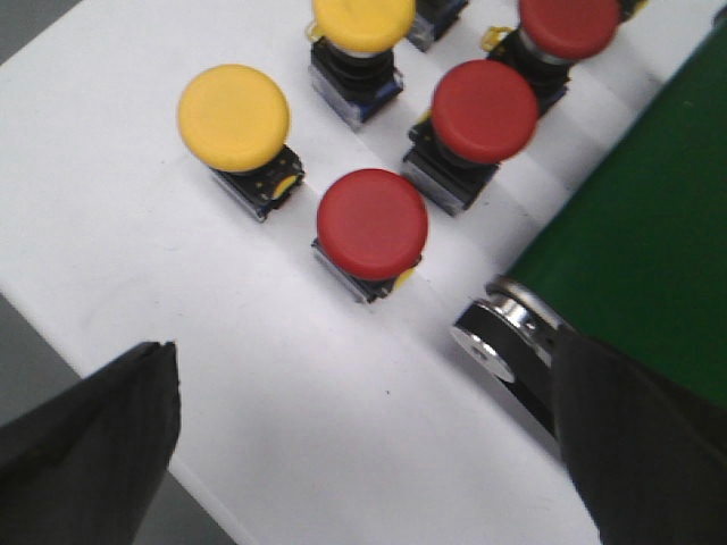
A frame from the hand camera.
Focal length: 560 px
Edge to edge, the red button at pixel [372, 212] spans 3.7 centimetres.
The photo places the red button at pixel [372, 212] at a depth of 18.6 centimetres.
